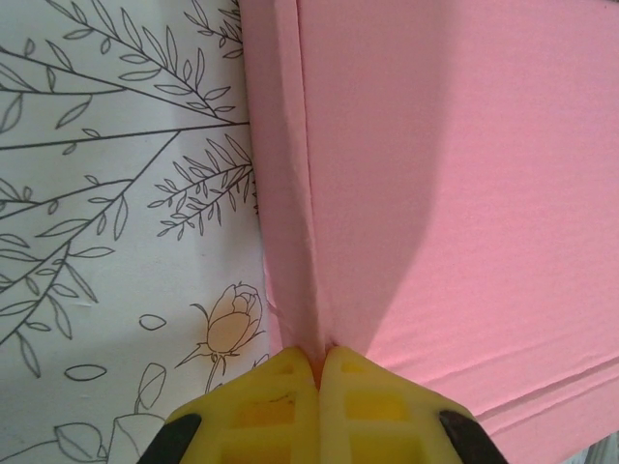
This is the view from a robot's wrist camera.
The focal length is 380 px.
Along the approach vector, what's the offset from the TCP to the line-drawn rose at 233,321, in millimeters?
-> 10 mm
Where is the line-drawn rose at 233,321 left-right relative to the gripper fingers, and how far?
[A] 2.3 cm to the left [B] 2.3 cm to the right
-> A
